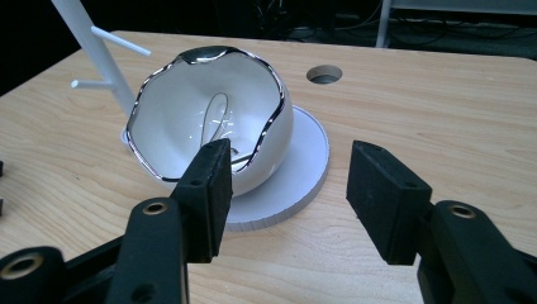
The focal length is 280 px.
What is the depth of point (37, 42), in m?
0.71
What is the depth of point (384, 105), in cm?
32.4
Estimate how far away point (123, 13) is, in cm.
120.3
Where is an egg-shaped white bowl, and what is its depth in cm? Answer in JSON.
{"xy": [213, 98], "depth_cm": 28.1}
